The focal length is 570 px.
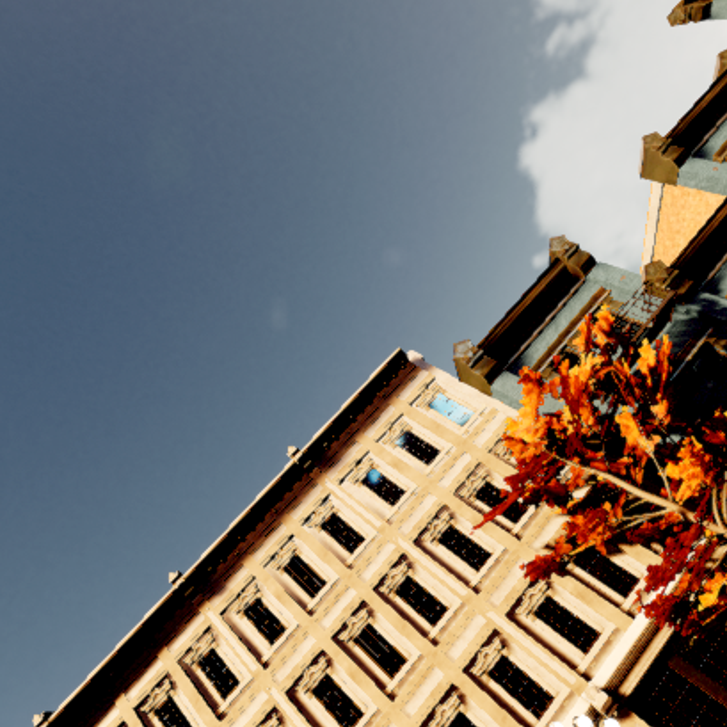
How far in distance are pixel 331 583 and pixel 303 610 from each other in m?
1.03

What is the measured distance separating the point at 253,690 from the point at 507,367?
448 inches

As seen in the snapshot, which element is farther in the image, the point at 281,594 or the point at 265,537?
the point at 265,537

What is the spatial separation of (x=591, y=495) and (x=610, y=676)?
14.2 feet

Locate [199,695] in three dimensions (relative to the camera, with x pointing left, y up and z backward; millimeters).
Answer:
(4311, -8792, -14127)

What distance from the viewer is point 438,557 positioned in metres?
14.8

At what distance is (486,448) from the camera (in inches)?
638

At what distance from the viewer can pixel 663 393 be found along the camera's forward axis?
42.6 feet

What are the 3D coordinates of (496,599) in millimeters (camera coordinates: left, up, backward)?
(-3276, -5860, -13658)

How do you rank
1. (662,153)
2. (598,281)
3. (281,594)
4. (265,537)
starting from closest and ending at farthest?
1. (281,594)
2. (265,537)
3. (598,281)
4. (662,153)

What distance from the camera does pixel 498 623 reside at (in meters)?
13.3

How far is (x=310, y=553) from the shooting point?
15943 mm

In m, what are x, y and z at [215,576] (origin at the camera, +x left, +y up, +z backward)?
(4.34, -6.31, -16.07)

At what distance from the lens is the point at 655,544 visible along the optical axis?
44.5 ft

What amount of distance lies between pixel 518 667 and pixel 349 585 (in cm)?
461

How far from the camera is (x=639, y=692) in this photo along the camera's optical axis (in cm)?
1182

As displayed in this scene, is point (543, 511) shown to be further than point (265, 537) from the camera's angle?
No

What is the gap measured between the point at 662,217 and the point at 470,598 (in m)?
16.1

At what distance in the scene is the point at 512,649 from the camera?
42.6 feet

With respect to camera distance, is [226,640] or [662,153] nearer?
[226,640]

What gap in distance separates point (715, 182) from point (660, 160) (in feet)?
6.11

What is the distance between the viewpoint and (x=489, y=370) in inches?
664

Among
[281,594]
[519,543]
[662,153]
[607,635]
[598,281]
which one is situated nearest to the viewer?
[607,635]
